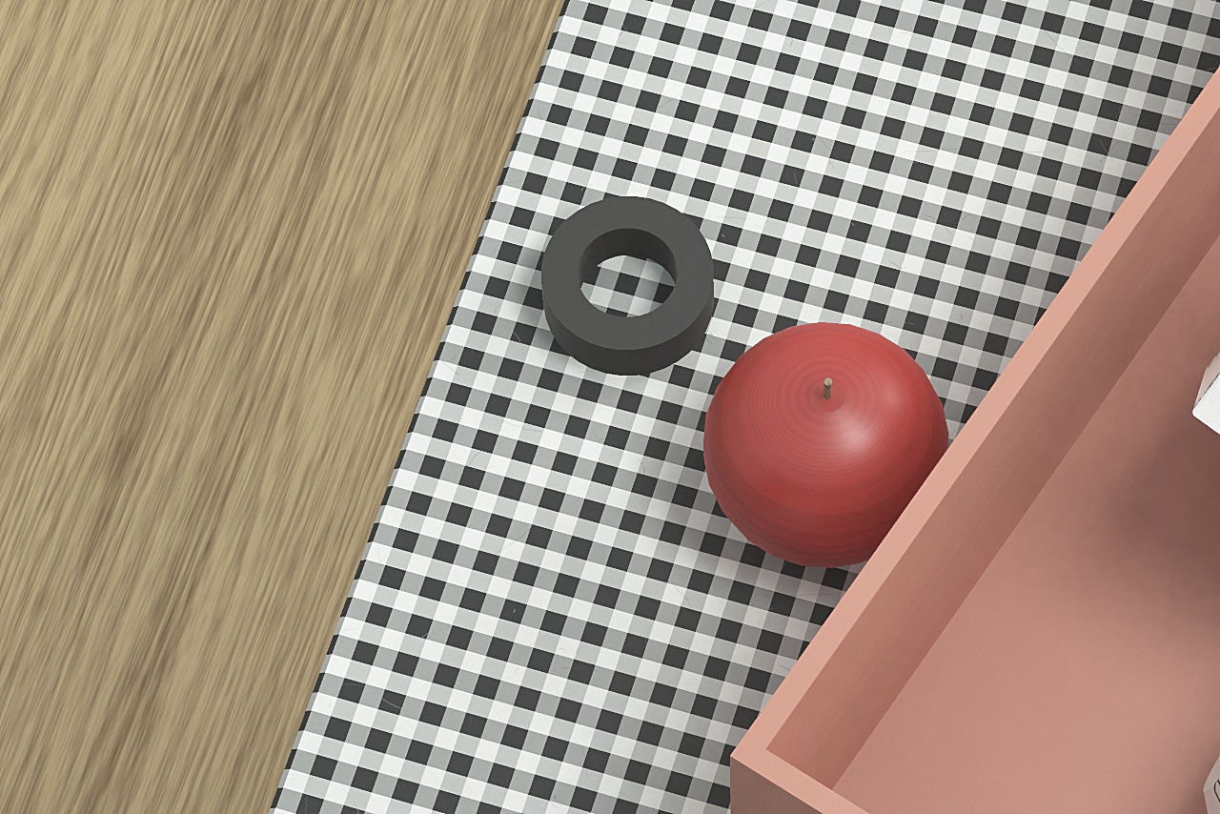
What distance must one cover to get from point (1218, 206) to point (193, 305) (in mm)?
808

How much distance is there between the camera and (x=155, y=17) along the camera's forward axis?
2.24m

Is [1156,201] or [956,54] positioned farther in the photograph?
[956,54]

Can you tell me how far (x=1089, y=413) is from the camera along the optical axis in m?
1.46

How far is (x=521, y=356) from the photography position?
58.39 inches

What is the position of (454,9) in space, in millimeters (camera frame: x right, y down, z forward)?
(-76, -193, 2236)

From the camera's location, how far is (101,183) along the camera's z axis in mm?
2200

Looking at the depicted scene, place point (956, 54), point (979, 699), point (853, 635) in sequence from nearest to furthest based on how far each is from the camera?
point (853, 635) → point (979, 699) → point (956, 54)

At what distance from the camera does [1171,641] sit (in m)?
1.43

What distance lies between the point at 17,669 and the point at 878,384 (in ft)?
2.59

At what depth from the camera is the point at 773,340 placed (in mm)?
1418

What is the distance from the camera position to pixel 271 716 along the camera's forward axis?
2.08m

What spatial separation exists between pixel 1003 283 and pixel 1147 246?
0.333 feet

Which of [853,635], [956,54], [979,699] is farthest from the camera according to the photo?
[956,54]

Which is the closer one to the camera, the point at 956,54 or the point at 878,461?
the point at 878,461

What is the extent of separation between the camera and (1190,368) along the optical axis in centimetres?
147.2

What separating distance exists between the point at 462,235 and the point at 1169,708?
0.82 m

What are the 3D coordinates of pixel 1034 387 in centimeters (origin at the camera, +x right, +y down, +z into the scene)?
(12.5, -0.6, 135.8)

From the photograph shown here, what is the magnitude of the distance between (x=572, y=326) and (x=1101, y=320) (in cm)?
17.6

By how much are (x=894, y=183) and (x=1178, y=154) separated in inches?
6.08

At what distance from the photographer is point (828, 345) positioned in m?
1.41

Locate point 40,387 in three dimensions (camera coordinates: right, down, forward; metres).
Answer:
(-0.267, -0.009, 2.155)
